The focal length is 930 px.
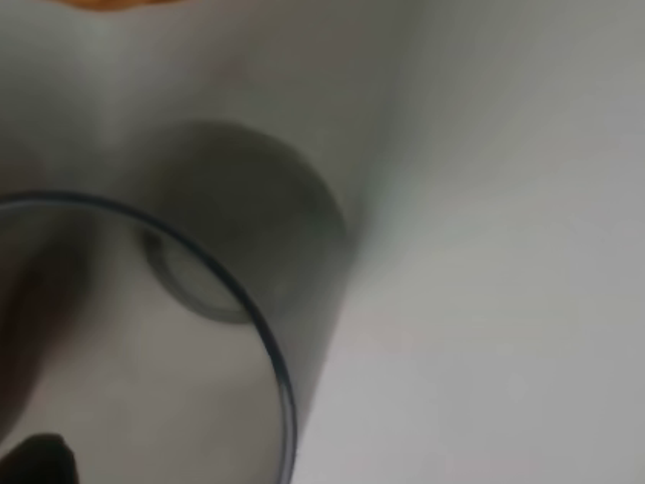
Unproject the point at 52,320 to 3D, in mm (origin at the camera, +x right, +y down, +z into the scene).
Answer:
(-66, 19, 230)

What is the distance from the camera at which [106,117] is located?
22.5 cm

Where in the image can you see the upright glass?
[111,371]

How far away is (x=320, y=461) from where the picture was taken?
244 millimetres

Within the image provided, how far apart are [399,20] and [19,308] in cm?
10.6

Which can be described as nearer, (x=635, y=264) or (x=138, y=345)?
(x=635, y=264)

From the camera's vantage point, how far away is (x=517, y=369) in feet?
0.749

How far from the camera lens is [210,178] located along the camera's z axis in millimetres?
225

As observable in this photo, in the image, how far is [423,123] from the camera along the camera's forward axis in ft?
0.702

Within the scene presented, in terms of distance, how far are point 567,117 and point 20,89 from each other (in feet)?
0.423

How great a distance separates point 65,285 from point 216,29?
7.3cm

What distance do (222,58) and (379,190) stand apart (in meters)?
0.048

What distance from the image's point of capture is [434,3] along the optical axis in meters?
0.206

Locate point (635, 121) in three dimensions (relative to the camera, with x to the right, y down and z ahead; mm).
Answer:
(70, -27, 206)

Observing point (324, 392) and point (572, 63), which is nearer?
point (572, 63)

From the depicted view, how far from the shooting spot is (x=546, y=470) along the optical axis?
9.26 inches

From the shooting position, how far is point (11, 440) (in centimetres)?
20.9

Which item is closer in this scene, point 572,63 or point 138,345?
point 572,63
